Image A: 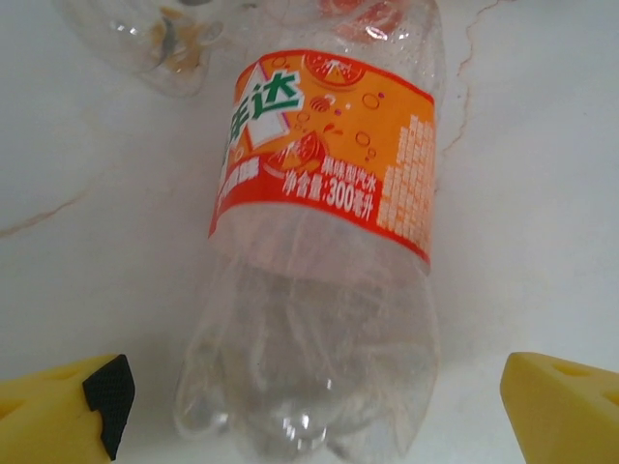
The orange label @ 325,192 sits 76 mm from the camera.
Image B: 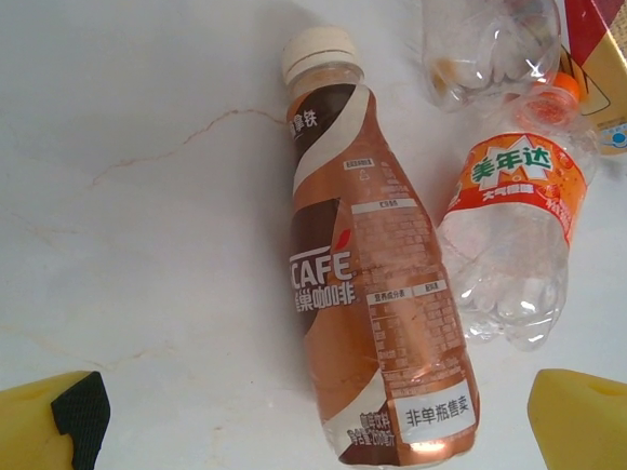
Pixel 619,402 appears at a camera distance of 74 mm.
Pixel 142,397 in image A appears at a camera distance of 114 mm.
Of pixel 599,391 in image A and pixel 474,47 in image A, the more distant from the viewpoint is pixel 474,47 in image A.
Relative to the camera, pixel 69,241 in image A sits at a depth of 118 mm.
